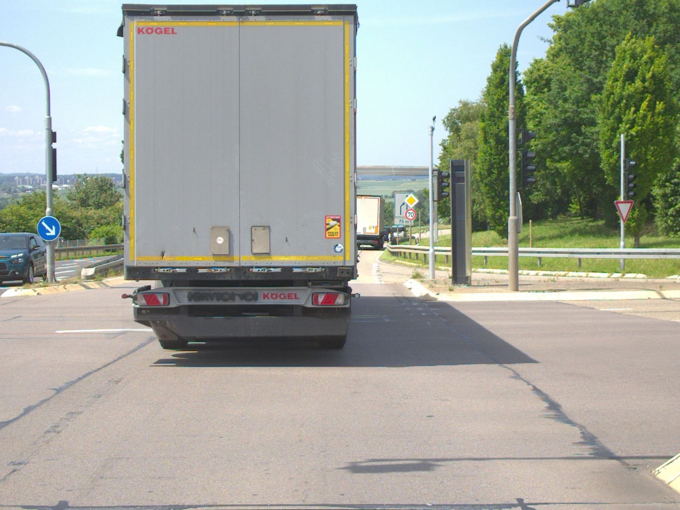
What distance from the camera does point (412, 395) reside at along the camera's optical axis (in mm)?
13605

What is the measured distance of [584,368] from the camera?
16.7 meters

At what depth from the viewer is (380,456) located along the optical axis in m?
9.89

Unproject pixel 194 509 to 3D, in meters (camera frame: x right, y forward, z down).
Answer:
(-0.80, 8.00, 1.39)

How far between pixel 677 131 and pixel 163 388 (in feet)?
135

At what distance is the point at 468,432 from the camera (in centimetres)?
1122

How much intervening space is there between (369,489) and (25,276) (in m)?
32.7

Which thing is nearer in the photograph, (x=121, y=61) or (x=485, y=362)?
(x=121, y=61)

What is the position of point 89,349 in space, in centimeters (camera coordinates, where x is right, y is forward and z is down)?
(-322, 1866, 121)

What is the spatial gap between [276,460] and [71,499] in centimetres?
182

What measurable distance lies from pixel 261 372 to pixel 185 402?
291 centimetres

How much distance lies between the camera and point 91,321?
24.3 metres

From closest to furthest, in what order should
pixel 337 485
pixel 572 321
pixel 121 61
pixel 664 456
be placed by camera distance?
pixel 337 485, pixel 664 456, pixel 121 61, pixel 572 321

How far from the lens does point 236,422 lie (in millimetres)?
11735

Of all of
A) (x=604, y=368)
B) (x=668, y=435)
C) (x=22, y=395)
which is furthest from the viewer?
(x=604, y=368)

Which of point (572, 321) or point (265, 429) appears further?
point (572, 321)

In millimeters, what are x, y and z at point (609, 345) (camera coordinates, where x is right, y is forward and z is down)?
(3685, 20017, 1236)

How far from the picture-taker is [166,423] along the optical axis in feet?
38.2

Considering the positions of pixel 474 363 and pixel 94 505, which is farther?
pixel 474 363

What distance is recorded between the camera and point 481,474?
9.26 meters

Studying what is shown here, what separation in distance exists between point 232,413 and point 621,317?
15.2 metres

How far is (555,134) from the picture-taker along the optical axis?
236 ft

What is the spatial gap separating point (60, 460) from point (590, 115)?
2319 inches
